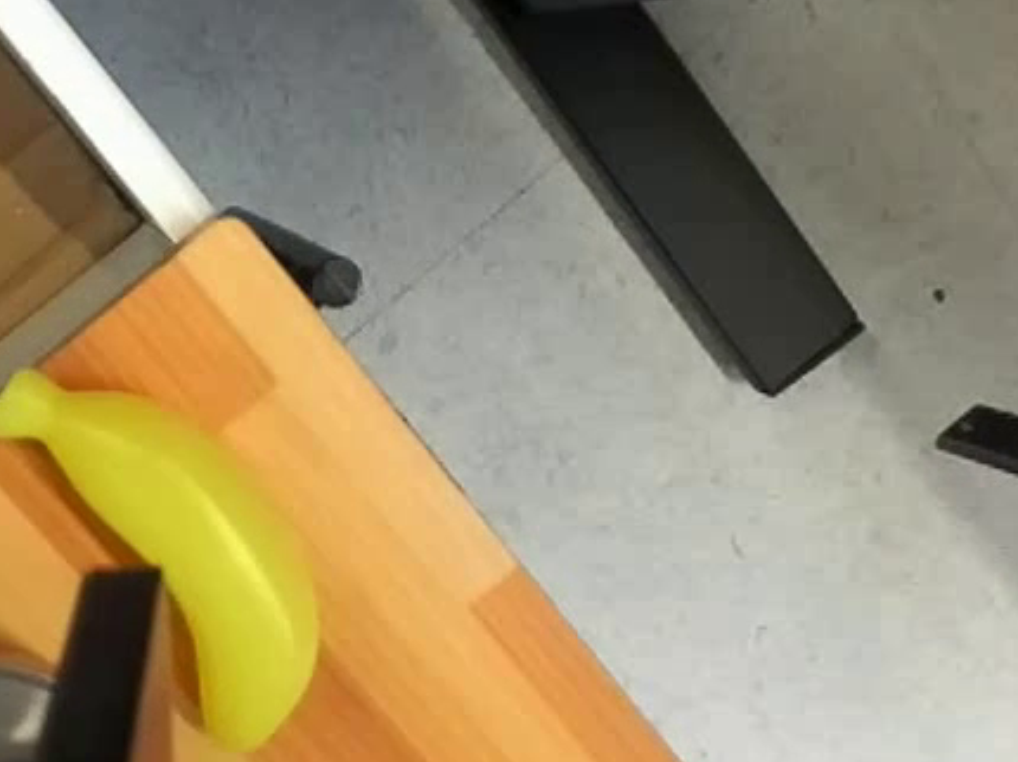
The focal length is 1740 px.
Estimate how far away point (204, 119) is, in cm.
93.8
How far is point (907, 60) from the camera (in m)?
1.022
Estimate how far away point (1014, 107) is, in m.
1.041
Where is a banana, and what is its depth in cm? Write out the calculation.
Position in the image: (233, 562)
Opposite edges: (74, 391), (302, 702)
Span in pixels = √((302 − 74)² + (702 − 391)²) = 386 px
Physical span ≈ 8.0 cm
Depth = focal length × physical span ÷ span in pixels = 1740 × 8.0 ÷ 386 = 36.1 cm
